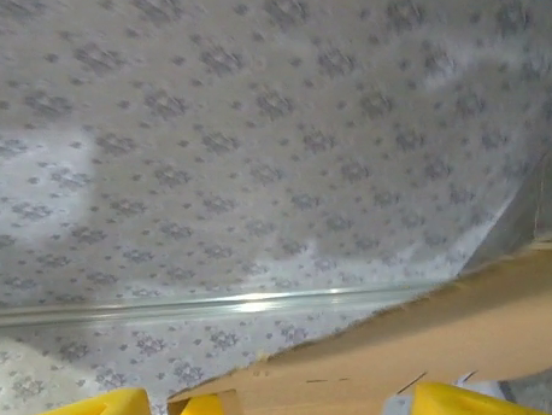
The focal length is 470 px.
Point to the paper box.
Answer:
[516, 303]

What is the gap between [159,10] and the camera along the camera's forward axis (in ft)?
1.545

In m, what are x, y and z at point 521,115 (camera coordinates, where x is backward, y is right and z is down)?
(-0.644, 0.334, -0.125)

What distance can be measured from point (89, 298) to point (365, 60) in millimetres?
612

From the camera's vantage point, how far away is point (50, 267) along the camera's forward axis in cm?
74.7

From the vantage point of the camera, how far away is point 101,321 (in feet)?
2.744

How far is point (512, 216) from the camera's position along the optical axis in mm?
781

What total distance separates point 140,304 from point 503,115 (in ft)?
2.177

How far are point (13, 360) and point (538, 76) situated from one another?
2.934ft

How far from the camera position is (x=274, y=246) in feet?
2.592

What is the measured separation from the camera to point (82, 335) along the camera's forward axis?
0.815 metres

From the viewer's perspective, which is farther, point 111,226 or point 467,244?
point 467,244

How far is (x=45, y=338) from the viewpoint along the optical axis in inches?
31.63

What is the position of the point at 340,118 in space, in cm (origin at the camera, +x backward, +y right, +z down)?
(-60.5, 8.2, -11.2)

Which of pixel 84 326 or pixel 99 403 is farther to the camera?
pixel 84 326

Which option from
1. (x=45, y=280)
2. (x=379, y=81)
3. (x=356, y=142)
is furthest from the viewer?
(x=45, y=280)

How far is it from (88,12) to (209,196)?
0.940ft

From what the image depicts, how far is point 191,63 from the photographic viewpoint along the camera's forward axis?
0.519 meters
